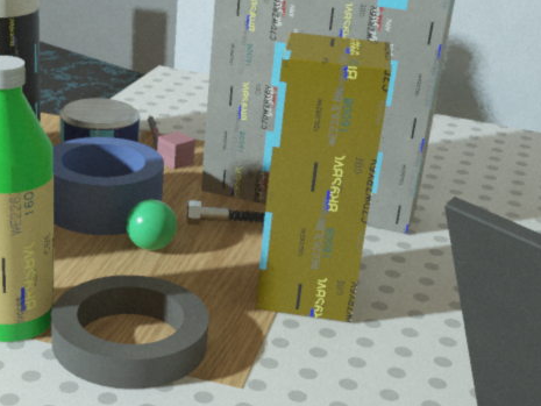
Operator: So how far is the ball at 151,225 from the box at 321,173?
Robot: 0.170 m or so.
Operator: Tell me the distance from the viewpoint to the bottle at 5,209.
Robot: About 0.615 m.
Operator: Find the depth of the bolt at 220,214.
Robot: About 0.852 m.
